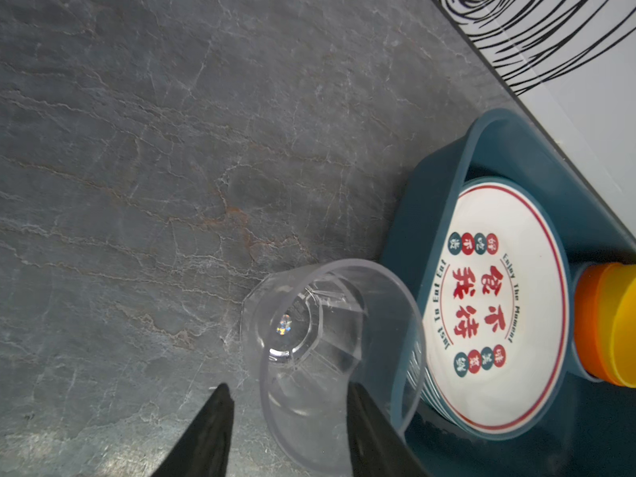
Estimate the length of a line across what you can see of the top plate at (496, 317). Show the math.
True size: about 19.9 cm
Opposite edges: (477, 433), (521, 189)
Size in the image = sqrt((521 - 477)^2 + (433 - 189)^2) = 248 px
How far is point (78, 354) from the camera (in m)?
0.151
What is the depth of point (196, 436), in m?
0.068
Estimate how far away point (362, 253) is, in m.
0.228
